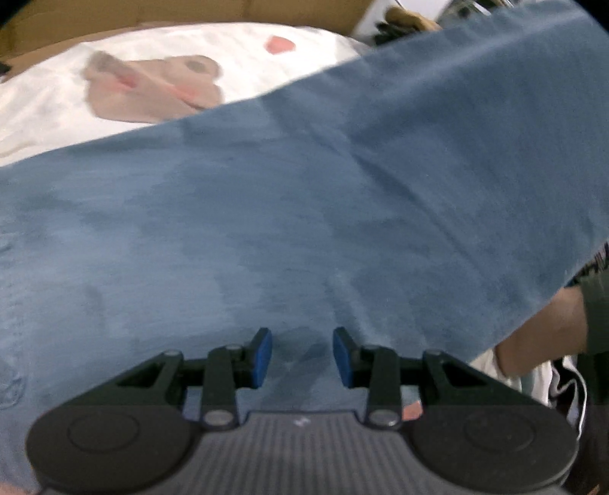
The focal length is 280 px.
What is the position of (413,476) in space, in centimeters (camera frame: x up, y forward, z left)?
(-3.8, 3.7, -1.9)

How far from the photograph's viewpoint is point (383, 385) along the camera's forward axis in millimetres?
70

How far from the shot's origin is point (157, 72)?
0.232 metres

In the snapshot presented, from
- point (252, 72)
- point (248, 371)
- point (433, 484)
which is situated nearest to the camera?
point (433, 484)

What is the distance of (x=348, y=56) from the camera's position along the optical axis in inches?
14.98

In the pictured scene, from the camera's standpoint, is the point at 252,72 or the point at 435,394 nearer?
the point at 435,394

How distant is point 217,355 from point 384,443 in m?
0.062

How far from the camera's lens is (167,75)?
235 mm

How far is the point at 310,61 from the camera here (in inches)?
13.29

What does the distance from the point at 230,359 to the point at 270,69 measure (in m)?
0.351

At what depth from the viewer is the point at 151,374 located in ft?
0.249

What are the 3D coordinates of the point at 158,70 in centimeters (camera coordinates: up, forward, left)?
(22.0, 23.4, 17.0)

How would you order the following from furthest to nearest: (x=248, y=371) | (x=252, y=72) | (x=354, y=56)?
(x=354, y=56), (x=252, y=72), (x=248, y=371)

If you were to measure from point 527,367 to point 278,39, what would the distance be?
0.579 meters

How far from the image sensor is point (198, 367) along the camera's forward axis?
85 mm

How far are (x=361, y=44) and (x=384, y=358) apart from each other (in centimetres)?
56.3

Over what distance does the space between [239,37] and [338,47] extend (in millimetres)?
175

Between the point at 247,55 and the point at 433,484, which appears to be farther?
the point at 247,55

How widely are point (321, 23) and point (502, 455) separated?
63.6 centimetres

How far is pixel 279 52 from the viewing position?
325 mm

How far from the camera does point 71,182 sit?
0.462 feet

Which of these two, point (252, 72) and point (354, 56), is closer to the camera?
point (252, 72)

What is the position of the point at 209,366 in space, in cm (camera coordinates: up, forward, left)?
(-3.3, 8.1, 3.0)
